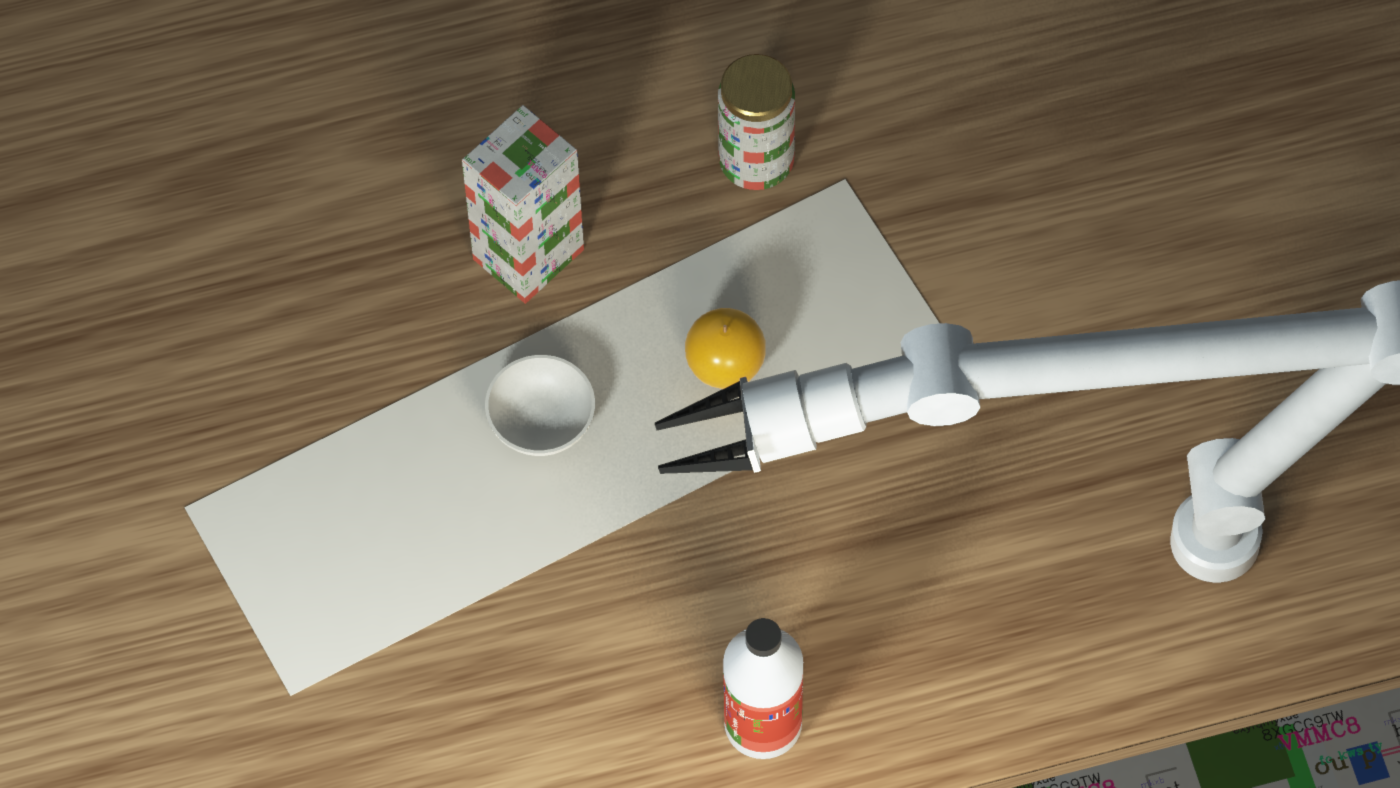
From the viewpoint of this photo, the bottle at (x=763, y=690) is 4.07 metres away.
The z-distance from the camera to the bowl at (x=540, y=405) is 4.34 metres.
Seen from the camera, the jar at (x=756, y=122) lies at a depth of 4.33 metres.
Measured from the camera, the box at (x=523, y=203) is 4.24 metres away.
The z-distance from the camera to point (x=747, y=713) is 4.11 metres.
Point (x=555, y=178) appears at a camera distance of 4.26 metres.
